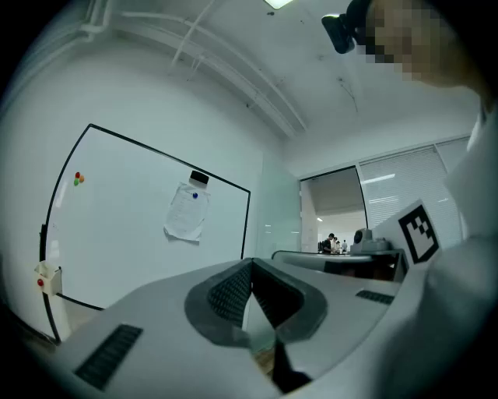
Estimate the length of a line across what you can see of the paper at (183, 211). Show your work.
True size ≈ 21.3 cm
Endpoints: (168, 207), (205, 217)
Apparent size = √((205 − 168)² + (217 − 207)²) = 38 px
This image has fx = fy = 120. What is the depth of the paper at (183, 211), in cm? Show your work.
Distance from the camera = focal length × true size ÷ apparent size = 120 × 21.3 ÷ 38 = 67.3 cm
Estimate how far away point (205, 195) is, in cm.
71.7
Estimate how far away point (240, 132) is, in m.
1.541
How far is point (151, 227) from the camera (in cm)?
47.4
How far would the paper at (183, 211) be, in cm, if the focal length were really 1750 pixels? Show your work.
Distance from the camera = focal length × true size ÷ apparent size = 1750 × 21.3 ÷ 38 = 980.9 cm
